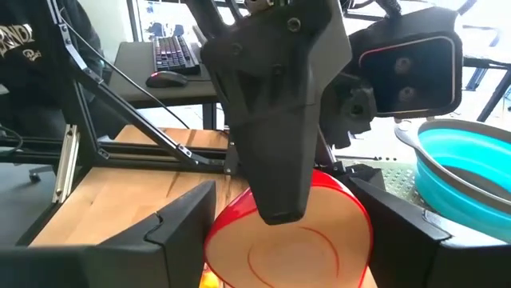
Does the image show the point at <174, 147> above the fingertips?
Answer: yes
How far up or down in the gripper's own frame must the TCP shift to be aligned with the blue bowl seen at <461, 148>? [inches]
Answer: down by 3.7in
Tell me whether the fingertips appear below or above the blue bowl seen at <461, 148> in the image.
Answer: below
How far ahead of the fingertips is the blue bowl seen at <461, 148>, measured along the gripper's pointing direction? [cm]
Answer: 28.0cm
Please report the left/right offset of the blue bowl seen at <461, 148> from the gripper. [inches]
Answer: right by 12.1in
